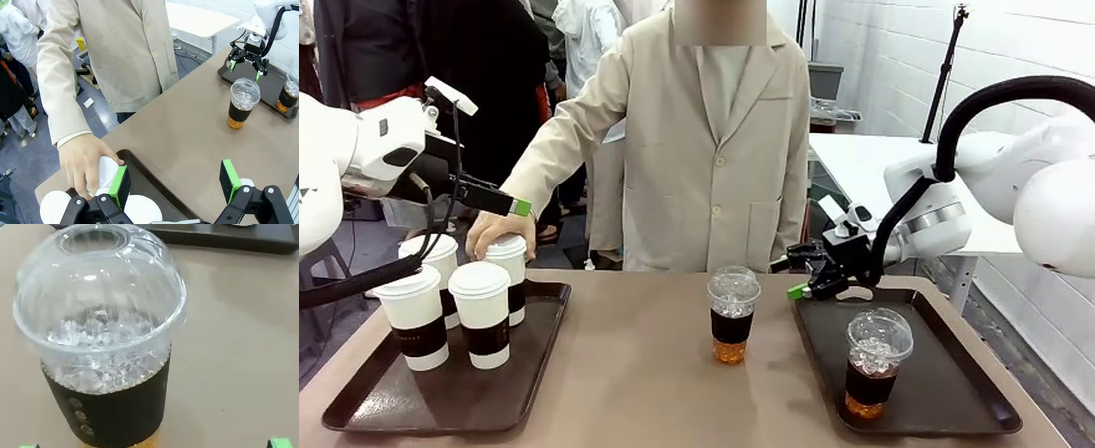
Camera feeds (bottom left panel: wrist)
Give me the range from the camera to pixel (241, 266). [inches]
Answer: about 19.5 inches
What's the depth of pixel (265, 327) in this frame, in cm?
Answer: about 40.2 centimetres
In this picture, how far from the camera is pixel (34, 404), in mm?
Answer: about 333 millimetres
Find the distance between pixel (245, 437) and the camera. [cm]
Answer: about 30.0 centimetres
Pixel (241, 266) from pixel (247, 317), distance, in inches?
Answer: about 4.3 inches
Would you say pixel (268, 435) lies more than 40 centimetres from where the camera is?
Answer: no
